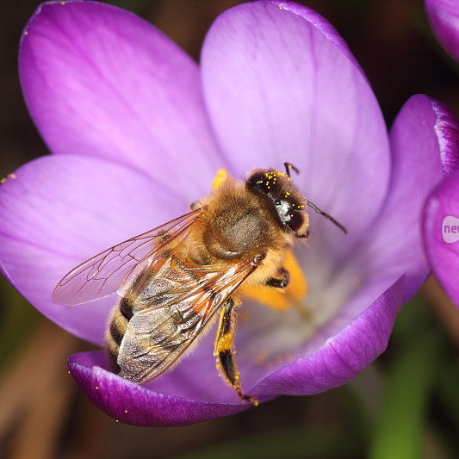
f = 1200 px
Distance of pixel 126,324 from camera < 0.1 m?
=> yes
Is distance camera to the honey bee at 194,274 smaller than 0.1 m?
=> yes
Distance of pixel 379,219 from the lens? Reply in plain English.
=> The z-distance from the camera to pixel 379,219 is 0.071 m.
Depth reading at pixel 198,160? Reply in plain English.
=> Relative to the camera, pixel 198,160 sits at a depth of 0.075 m.
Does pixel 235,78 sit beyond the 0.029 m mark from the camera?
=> yes
